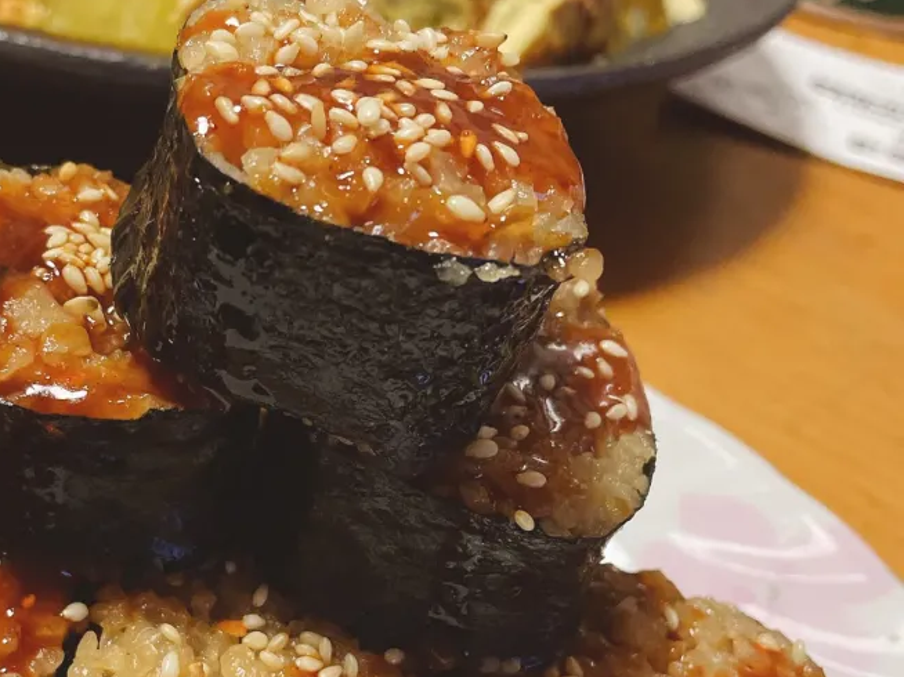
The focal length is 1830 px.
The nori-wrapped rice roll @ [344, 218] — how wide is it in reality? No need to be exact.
42 mm

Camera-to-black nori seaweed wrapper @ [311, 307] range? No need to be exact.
172 mm

